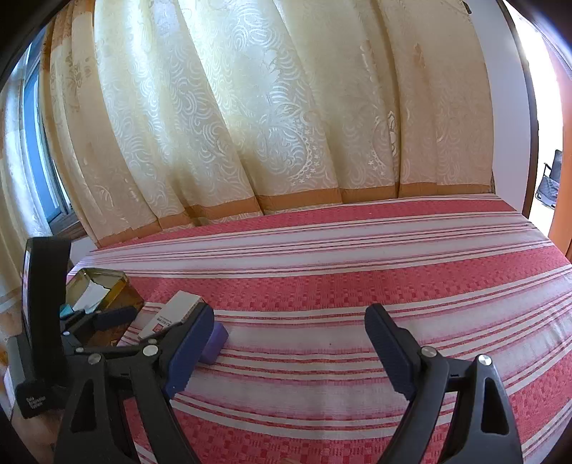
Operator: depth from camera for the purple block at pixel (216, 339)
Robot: 17.6 centimetres
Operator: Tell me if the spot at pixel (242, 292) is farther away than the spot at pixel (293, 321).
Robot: yes
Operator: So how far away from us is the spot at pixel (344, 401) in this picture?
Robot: 12.4 centimetres
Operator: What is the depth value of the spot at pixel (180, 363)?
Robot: 6.9 centimetres
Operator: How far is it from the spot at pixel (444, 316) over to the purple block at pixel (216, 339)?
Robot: 20.8 centimetres
